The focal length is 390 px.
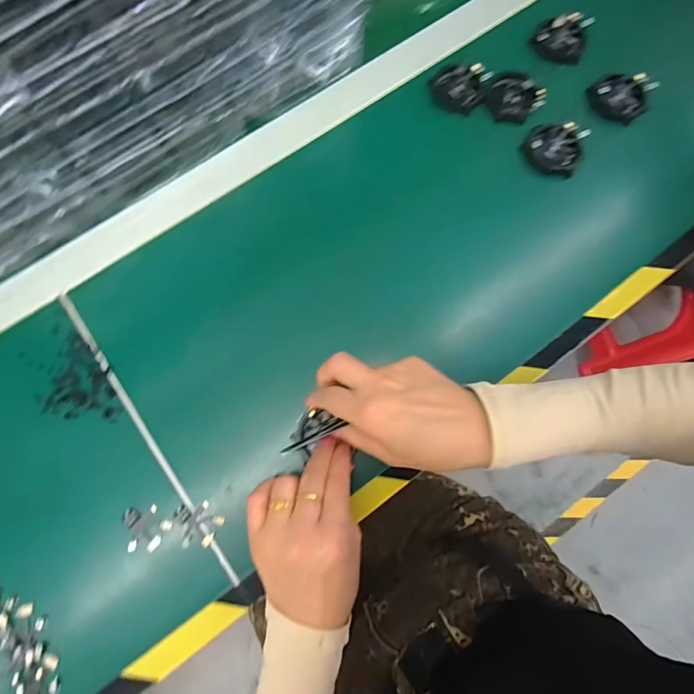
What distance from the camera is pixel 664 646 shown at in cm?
93.4

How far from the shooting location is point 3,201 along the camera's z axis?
30.8 cm

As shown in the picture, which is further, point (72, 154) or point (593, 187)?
point (593, 187)

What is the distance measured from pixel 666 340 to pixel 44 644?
111.7cm

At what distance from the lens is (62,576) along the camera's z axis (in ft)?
1.002

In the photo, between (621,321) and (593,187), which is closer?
(593,187)

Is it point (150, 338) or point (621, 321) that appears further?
point (621, 321)

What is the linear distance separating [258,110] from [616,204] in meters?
0.614

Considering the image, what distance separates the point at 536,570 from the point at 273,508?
1.036 ft

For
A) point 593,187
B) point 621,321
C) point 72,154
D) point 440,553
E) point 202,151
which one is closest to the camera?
point 72,154

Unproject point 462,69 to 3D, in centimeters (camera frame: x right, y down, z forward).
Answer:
(11.5, -27.6, 39.1)

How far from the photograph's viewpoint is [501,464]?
0.243 m

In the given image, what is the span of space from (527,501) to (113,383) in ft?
3.455

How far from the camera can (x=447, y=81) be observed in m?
0.393

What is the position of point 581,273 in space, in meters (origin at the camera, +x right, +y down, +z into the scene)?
(0.468, -0.146, 0.785)

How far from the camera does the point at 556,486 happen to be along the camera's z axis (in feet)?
3.461

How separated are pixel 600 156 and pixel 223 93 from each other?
24.27 inches

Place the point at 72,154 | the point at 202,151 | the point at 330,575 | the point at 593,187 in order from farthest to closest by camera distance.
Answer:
the point at 593,187, the point at 202,151, the point at 72,154, the point at 330,575

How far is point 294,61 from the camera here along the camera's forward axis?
0.355 metres

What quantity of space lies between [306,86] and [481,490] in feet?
3.238

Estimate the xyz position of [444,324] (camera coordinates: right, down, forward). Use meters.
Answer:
(0.255, -0.059, 1.033)

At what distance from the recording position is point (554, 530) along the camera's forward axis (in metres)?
1.012

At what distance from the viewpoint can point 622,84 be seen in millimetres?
392
